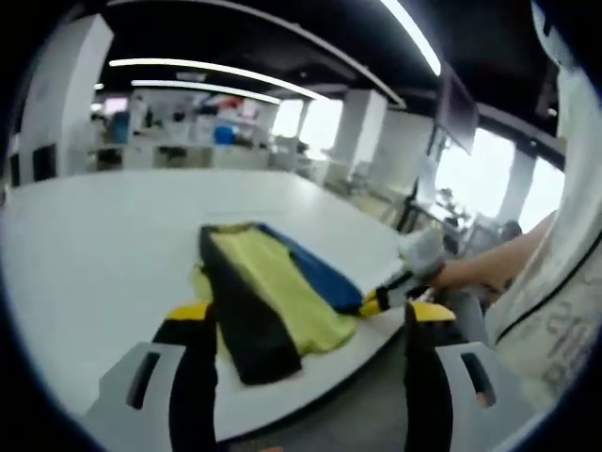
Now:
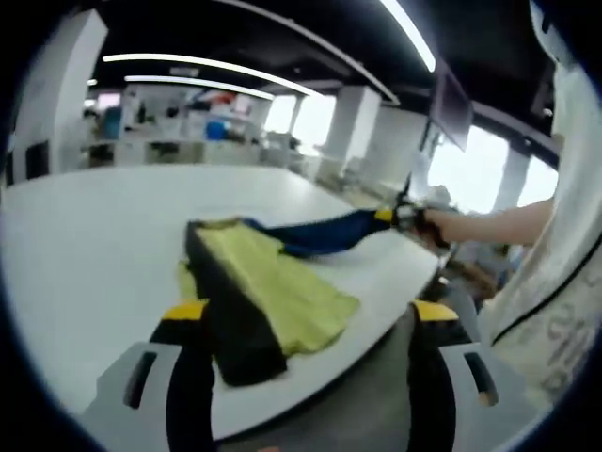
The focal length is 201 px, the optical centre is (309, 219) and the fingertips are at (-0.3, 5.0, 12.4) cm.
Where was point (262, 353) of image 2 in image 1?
[274, 353]
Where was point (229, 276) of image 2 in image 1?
[244, 280]
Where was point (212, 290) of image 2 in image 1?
[227, 293]
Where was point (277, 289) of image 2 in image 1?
[291, 292]
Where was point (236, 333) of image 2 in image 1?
[251, 334]
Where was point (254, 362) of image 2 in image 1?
[266, 361]
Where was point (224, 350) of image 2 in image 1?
[238, 350]
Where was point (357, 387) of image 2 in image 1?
[368, 386]
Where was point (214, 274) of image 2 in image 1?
[230, 278]
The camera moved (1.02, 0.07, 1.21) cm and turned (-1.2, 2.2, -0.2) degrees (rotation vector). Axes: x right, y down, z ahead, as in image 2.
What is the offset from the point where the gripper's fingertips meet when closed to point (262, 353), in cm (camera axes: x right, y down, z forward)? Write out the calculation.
In image 1: (274, 353)
Lens distortion: too large to triangulate
Depth: about 21.0 cm
Right of the camera: about -6.0 cm
Down from the camera: about 17.0 cm
From the fingertips = (right, down, depth) - fingertips = (-6.0, 17.0, 21.0) - (-0.3, 5.0, 12.4) = (-5.7, 12.0, 8.6) cm
Between the fingers? no
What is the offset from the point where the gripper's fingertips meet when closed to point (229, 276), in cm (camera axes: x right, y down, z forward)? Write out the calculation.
In image 1: (244, 280)
Lens distortion: small
Corrected for the turn = (244, 280) rotated by (1.2, -2.2, 0.2) degrees = (236, 276)
Shift in x = 236 - 229 = 7 px, too small to triangulate
Depth: about 33.0 cm
Right of the camera: about -14.4 cm
Down from the camera: about 10.1 cm
From the fingertips = (right, down, depth) - fingertips = (-14.4, 10.1, 33.0) - (-0.3, 5.0, 12.4) = (-14.1, 5.1, 20.6) cm
Between the fingers? no
